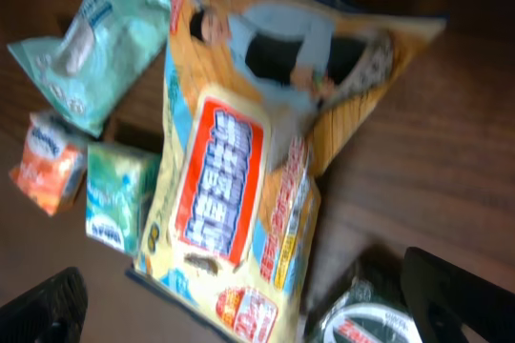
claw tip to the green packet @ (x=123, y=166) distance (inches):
5.5
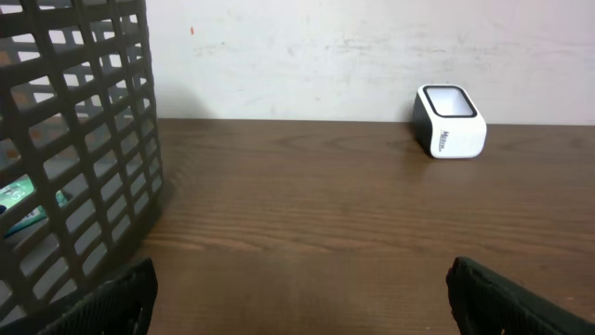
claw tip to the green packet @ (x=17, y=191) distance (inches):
13.5
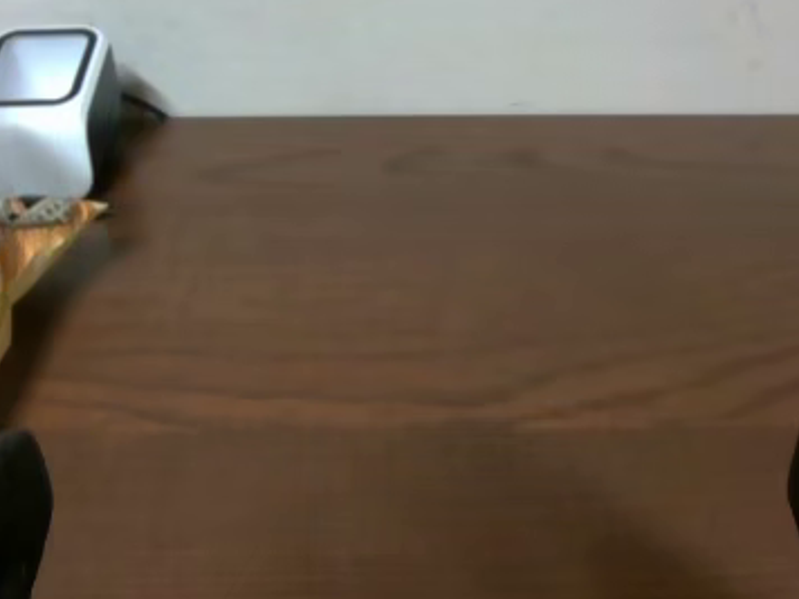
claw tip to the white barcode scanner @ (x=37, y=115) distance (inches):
17.5
